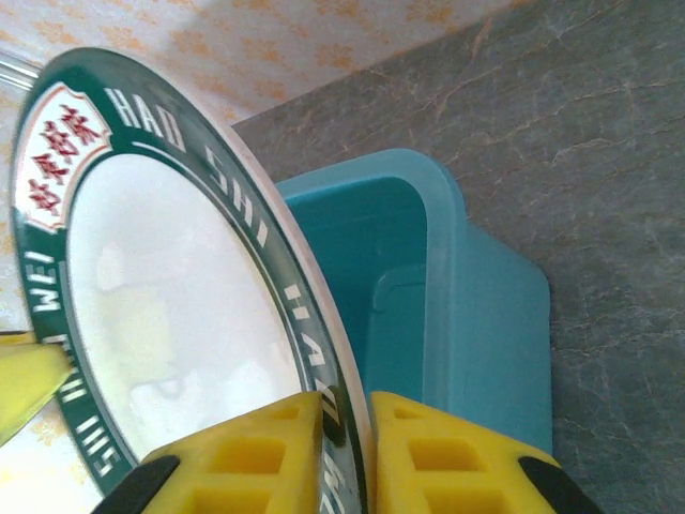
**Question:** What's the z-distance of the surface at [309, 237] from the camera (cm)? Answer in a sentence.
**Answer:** The surface at [309, 237] sits 34.1 centimetres from the camera.

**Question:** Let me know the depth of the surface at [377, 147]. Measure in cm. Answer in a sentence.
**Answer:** The camera is separated from the surface at [377, 147] by 48.3 centimetres.

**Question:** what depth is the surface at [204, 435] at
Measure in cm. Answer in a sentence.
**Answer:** The surface at [204, 435] is at a depth of 7.0 centimetres.

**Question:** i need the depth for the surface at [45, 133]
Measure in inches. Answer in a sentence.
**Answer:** Looking through the camera, the surface at [45, 133] is about 5.4 inches away.

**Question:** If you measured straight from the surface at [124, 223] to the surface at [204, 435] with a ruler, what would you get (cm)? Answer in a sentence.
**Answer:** The estimated distance from the surface at [204, 435] to the surface at [124, 223] is 10.1 centimetres.

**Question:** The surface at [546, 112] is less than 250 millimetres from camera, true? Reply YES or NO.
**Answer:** NO.

